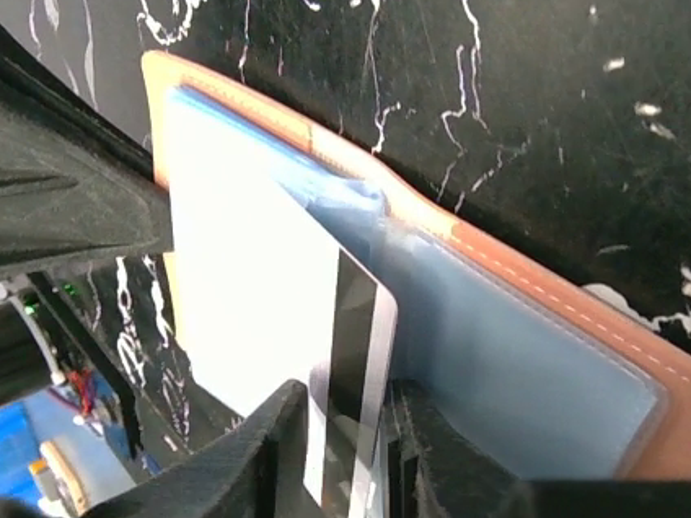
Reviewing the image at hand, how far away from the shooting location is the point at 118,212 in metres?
0.181

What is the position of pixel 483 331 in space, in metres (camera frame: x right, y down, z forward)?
(0.025, 0.013, 0.116)

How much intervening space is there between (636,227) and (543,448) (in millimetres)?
44

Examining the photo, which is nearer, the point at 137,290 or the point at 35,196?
the point at 35,196

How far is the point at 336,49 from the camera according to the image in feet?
0.429

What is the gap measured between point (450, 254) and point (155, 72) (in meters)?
0.102

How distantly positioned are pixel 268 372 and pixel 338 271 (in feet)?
0.168

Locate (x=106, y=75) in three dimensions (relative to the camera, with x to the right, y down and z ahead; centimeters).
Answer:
(-7.8, -6.0, 22.0)

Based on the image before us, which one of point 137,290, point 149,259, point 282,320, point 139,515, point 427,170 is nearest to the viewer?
point 139,515

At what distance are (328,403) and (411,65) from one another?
77 mm

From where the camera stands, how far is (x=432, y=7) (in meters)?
0.109

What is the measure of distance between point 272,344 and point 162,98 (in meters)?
0.069

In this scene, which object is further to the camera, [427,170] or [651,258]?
[427,170]

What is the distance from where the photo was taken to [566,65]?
0.309ft

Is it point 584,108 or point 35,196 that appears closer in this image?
point 584,108

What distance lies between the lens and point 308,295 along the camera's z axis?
5.64 inches

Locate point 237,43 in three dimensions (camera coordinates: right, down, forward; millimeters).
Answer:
(-25, -50, 156)

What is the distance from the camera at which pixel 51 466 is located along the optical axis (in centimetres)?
69.9

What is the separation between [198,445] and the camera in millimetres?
297

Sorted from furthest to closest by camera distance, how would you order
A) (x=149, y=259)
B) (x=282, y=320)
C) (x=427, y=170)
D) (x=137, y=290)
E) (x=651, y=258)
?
(x=137, y=290) → (x=149, y=259) → (x=282, y=320) → (x=427, y=170) → (x=651, y=258)

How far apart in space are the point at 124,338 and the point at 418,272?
0.236 m

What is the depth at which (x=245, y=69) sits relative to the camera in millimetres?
157

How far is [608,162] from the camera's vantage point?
3.69 inches
